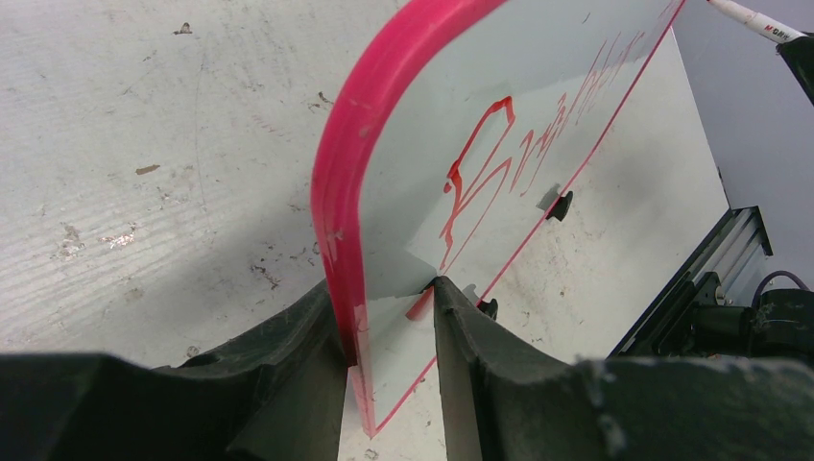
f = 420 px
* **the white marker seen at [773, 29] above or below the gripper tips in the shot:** above
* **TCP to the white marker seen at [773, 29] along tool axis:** 19.2 cm
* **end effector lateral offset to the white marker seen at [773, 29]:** right 24.0 cm
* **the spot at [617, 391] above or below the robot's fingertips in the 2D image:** below
